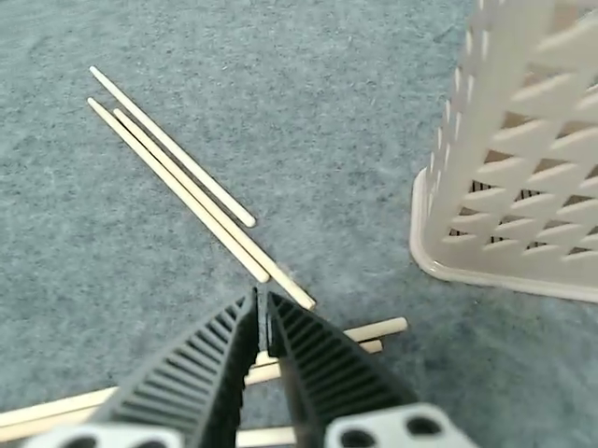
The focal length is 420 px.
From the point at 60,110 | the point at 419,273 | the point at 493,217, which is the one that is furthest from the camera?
the point at 60,110

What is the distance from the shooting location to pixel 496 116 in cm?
12.1

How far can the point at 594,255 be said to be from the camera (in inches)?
6.13

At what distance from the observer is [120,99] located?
0.27 metres

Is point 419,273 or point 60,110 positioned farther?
point 60,110

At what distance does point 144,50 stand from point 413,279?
0.25 meters

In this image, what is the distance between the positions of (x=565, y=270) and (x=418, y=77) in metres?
0.15

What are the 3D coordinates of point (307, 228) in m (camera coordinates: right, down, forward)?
(0.005, 0.001, 0.211)

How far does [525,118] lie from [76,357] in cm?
19.2

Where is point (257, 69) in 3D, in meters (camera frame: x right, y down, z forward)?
(-0.027, -0.105, 0.283)

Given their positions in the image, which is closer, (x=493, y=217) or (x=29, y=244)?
(x=493, y=217)

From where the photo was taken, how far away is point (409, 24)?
12.02 inches

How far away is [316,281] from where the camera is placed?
0.20 m

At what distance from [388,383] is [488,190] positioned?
0.09m

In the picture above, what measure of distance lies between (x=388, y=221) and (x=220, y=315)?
121mm

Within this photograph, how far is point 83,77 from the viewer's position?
289mm

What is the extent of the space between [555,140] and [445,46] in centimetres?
19.6

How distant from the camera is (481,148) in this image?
13.1 cm

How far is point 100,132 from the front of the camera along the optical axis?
25.6cm

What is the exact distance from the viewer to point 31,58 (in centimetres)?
30.6

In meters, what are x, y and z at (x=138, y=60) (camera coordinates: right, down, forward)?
(-0.112, -0.117, 0.298)

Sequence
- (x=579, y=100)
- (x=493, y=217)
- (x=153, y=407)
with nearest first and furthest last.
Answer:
(x=153, y=407)
(x=579, y=100)
(x=493, y=217)
